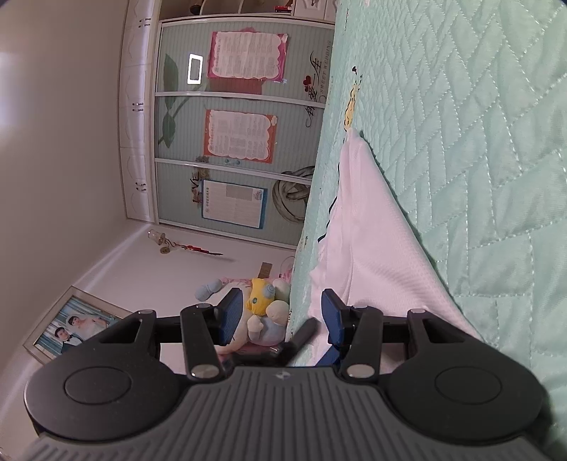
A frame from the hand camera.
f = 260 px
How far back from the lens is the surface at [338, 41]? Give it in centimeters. 67.4 cm
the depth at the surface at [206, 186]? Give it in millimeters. 2405 mm
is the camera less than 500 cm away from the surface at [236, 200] yes
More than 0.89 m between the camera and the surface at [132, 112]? yes
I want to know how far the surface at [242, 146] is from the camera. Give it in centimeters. 219.6 cm
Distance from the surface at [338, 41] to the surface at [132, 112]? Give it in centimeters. 221.5 cm
